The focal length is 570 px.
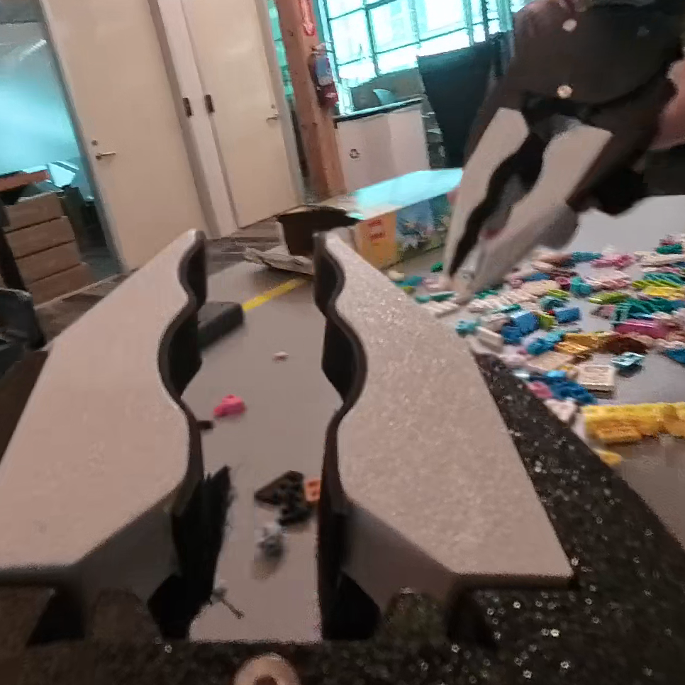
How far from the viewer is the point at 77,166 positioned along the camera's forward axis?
3887 mm

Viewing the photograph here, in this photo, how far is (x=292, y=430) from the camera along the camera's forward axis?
356mm

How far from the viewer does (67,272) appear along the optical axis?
384.7 centimetres

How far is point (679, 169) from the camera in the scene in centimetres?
183.2

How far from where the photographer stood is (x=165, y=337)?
94mm

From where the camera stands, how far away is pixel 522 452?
8.3cm

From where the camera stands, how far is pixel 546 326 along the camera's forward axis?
43.2cm

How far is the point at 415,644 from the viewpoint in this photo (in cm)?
6.1

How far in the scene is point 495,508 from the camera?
76 millimetres
